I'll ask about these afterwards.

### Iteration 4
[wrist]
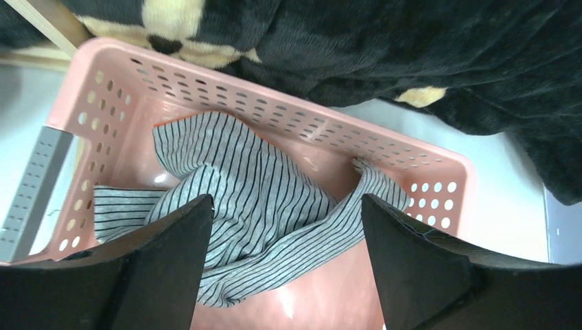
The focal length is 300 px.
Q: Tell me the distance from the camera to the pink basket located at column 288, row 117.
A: 9.1 in

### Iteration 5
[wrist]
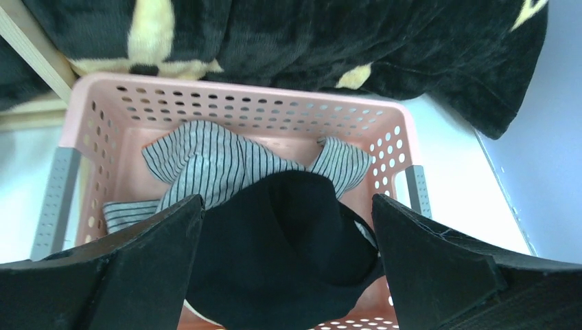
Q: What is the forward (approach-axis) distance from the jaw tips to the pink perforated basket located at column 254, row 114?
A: 5.5 in
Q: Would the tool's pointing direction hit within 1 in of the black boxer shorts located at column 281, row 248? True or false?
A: false

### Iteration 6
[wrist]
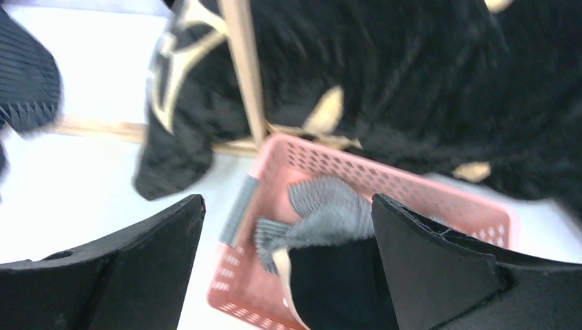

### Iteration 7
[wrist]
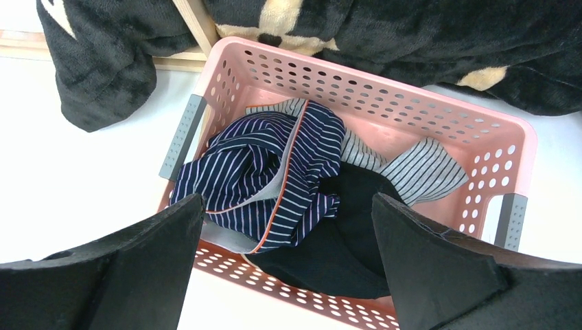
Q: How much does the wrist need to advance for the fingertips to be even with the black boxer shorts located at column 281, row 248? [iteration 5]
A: 0.3 in
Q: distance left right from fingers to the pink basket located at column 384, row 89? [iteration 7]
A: right 3.4 in
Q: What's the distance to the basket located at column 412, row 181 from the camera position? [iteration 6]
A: 13.5 in
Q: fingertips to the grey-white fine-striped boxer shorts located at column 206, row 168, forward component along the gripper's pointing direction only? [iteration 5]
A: 2.9 in
